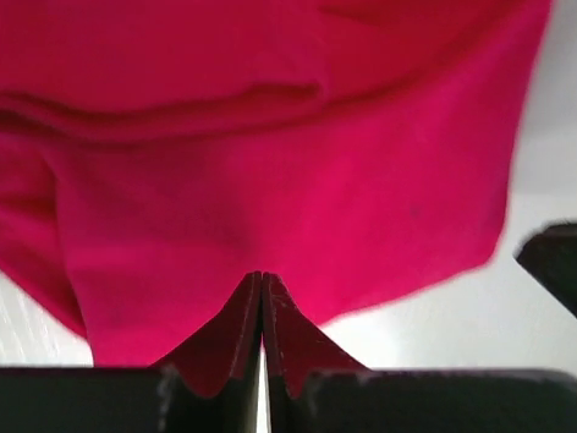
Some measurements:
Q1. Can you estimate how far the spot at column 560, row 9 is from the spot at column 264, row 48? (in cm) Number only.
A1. 12.0

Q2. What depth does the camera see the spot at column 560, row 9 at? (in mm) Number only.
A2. 183

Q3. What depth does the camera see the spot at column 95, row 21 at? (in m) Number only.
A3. 0.125

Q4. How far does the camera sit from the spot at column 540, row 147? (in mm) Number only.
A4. 219

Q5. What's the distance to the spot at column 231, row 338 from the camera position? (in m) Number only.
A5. 0.091

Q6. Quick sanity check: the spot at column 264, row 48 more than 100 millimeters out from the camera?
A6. yes

